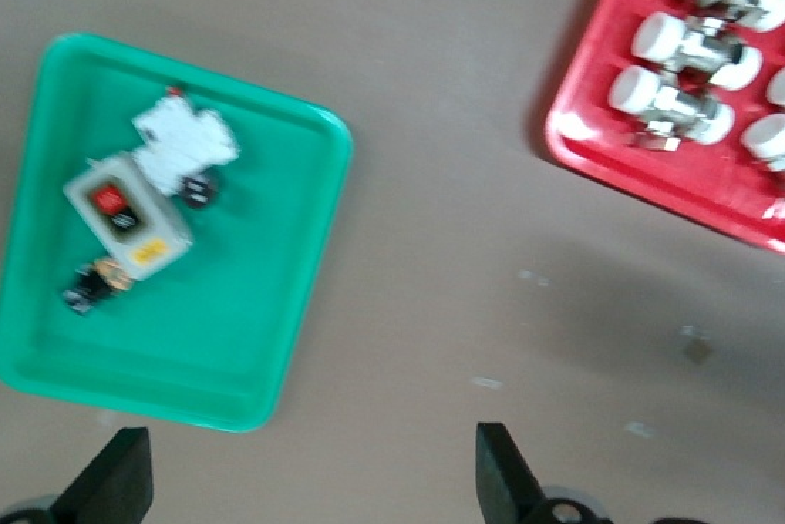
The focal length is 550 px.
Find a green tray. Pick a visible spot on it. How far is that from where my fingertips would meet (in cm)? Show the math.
Where the fingertips would meet: pixel (316, 435), depth ≈ 16.4 cm
Green tray: pixel (248, 306), depth ≈ 54.3 cm
Forward = object depth - fingertip depth = 54.3 - 16.4 = 37.9 cm
Right of the fingertips ≈ -9.1 cm
Down from the fingertips ≈ 1.6 cm
Distance = sqrt(forward^2 + right^2 + down^2) = sqrt(37.9^2 + (-9.1)^2 + 1.6^2) = 39.0 cm
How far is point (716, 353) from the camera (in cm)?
63.0
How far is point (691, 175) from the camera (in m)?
0.564
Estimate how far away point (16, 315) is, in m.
0.497
